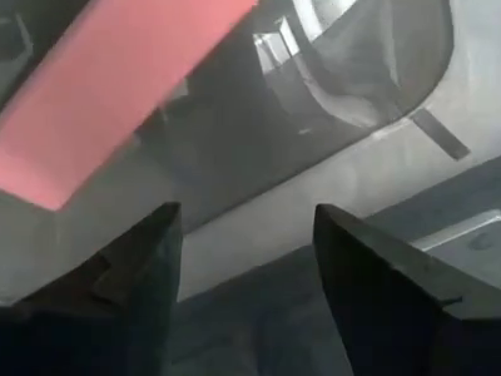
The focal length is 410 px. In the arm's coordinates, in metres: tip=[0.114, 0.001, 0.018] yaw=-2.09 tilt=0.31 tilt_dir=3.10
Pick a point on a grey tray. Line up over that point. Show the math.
Grey tray: at (309, 159)
Spot straight below the gripper: (231, 155)
Offset right in the image ~ 0.028 m
Offset up in the image ~ -0.006 m
Image right, in the arm's axes = (cos(yaw), sin(yaw)) = (cos(-2.09), sin(-2.09)) = (-0.496, -0.868)
Image up, in the arm's axes = (-sin(yaw), cos(yaw)) = (0.868, -0.496)
Move = offset right * image right + offset up * image up = 0.028 * (-0.496, -0.868) + (-0.006) * (0.868, -0.496) = (-0.019, -0.021) m
Goal = tip + move = (0.114, 0.001) + (-0.019, -0.021) = (0.095, -0.020) m
Length of the move = sqrt((-0.019)**2 + (-0.021)**2) = 0.028 m
Lined up before moving (within 0.02 m)? 0.028 >= 0.02, so no
